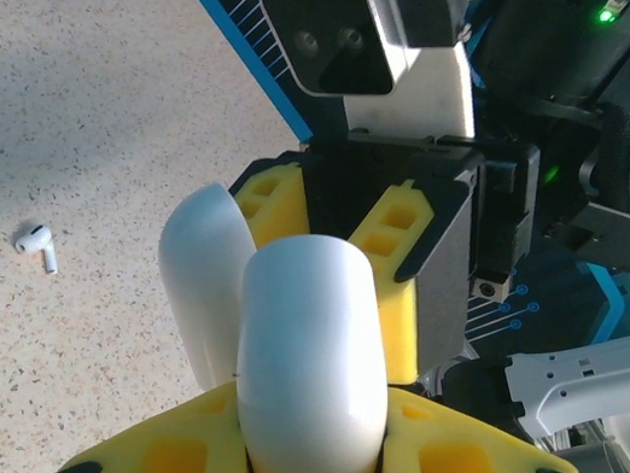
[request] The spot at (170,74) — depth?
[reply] 50.0 centimeters.
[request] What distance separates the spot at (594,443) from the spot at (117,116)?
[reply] 83.6 centimeters.
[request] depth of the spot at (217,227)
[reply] 9.8 centimeters.
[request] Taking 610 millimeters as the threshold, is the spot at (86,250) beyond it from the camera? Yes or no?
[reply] No.
